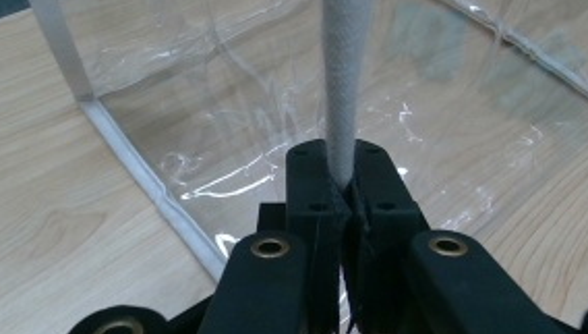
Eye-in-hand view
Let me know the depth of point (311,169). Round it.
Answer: Point (311,169) is at a depth of 10 cm.
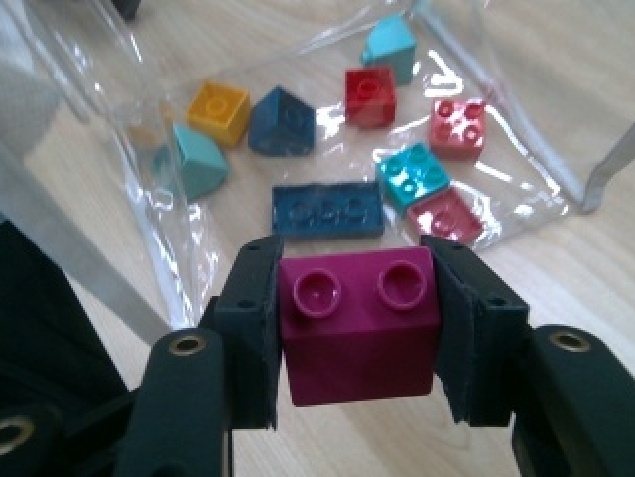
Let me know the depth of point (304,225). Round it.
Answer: Point (304,225) is at a depth of 25 cm.
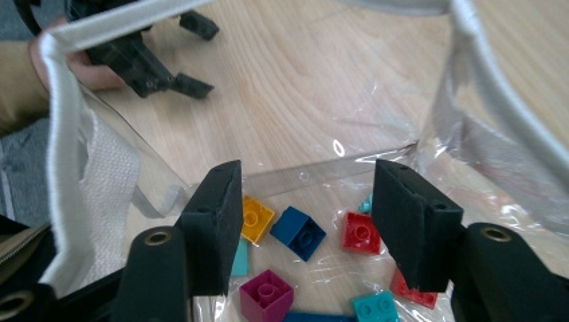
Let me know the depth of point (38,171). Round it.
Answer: Point (38,171) is at a depth of 98 cm.
